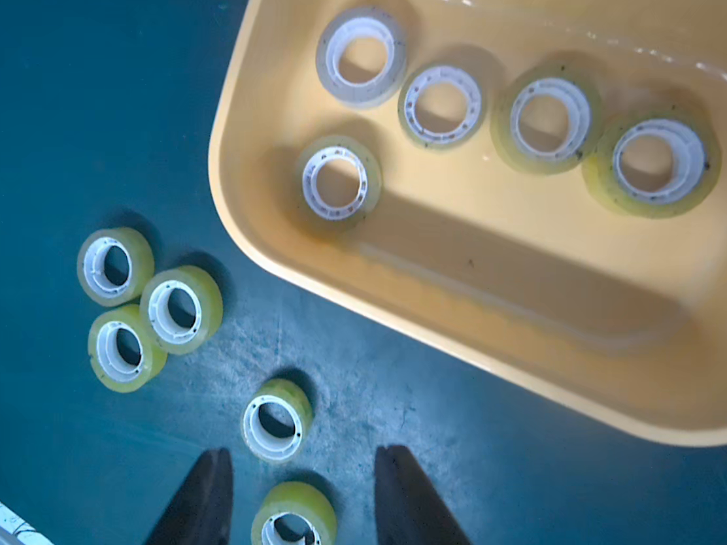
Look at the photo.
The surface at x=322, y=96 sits 0.24m from the camera.
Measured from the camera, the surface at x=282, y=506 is 0.26m away.
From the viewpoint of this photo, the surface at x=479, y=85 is 0.24m away.
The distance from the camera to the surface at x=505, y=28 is 0.23m.
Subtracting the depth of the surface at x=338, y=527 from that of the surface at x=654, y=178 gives -0.05m.
